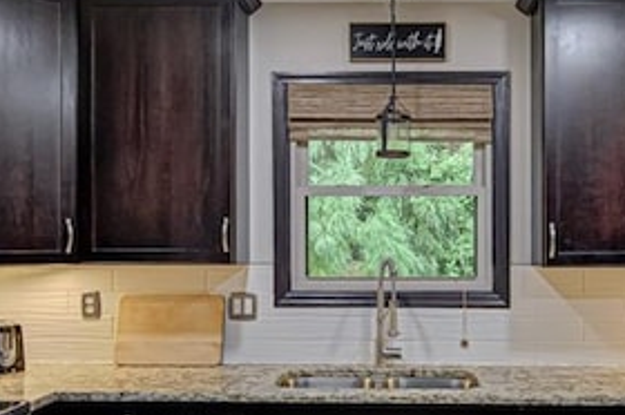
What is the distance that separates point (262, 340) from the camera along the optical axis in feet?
12.1

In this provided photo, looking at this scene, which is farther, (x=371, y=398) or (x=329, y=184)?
(x=329, y=184)

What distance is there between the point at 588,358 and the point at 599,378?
0.32 m

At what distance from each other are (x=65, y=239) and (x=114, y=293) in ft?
1.40

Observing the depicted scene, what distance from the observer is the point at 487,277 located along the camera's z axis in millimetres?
3667

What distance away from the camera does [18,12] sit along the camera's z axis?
3369 millimetres

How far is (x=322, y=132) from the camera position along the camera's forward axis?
3.75 m

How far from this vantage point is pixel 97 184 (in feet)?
11.3

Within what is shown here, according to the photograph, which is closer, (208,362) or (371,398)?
(371,398)

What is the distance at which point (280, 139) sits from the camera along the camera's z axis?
3.75 metres

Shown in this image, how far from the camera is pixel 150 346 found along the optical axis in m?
3.63

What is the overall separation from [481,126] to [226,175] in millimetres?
1047

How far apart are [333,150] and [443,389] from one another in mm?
1113

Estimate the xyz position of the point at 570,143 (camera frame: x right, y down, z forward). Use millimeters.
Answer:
(940, -231, 3295)

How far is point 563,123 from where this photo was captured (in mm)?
3305

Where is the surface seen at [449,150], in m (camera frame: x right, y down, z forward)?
(0.56, -0.23, 3.73)

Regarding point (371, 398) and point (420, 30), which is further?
point (420, 30)

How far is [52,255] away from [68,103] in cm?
55

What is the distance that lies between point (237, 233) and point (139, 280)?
0.53 m

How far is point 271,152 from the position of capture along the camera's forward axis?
3750 mm

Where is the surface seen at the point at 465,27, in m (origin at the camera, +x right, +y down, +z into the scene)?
(0.62, -0.72, 3.69)
